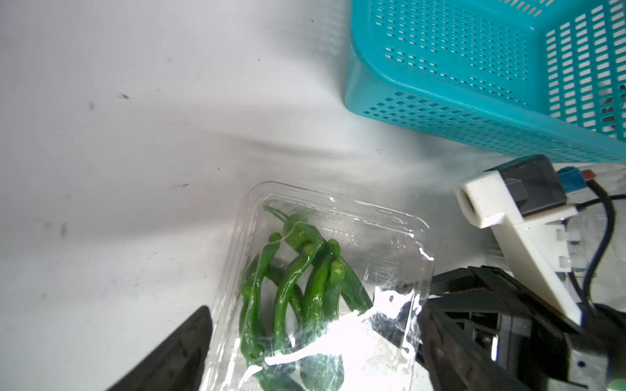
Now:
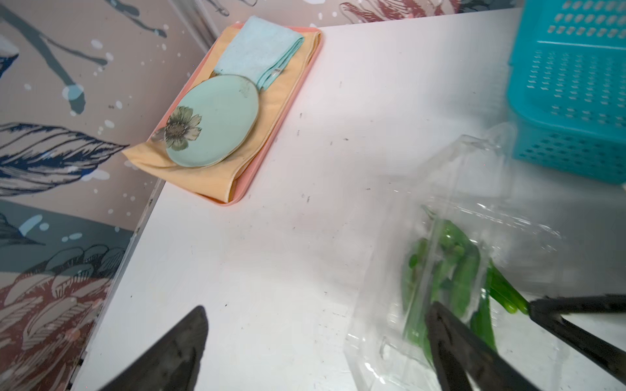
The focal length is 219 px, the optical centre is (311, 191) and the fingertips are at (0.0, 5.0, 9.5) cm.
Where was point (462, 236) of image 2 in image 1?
[315, 235]
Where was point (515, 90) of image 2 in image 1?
[362, 24]
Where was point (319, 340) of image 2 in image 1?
out of view
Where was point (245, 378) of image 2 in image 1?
out of view
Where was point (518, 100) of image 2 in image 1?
[365, 42]
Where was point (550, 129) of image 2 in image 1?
[396, 87]
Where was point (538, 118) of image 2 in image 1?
[386, 72]
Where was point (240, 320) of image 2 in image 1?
out of view
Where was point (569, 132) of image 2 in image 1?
[415, 92]
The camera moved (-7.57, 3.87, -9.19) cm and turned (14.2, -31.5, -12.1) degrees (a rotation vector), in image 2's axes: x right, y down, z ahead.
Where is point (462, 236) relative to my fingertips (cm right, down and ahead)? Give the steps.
Same point in image 1: (315, 235)
Lens distortion: small
Without the rotation = (315, 235) rotated by (-14.2, 31.5, 12.1) degrees = (438, 326)
Shift in y = 326 - 236 = 90 px
Pixels from centre = 326 - 191 = 135 px
Depth = (focal length × move down - pixels from centre × move ahead) / shift = (219 × 3.87 - 135 × (-9.19)) / 90 = (847.53 - (-1240.65)) / 90 = 2088.18 / 90 = 23.2 cm
Right of the camera ≈ 16.0 cm
Down from the camera ≈ 4.5 cm
Offset = (right, down, depth) - fingertips = (16.0, 4.5, 23.2) - (0.0, 5.0, 9.5) = (16.0, -0.5, 13.7) cm
Would closing now pinch that exact spot? no
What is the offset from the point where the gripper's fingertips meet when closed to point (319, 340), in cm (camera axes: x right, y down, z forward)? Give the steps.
Same point in image 1: out of view, so can't triangulate
Estimated depth ≈ 25.6 cm
Right of the camera ≈ 0.9 cm
Down from the camera ≈ 16.3 cm
Offset = (right, down, depth) - fingertips = (0.9, 16.3, 25.6) - (0.0, 5.0, 9.5) = (0.9, 11.3, 16.1) cm
Would closing now pinch that exact spot? no
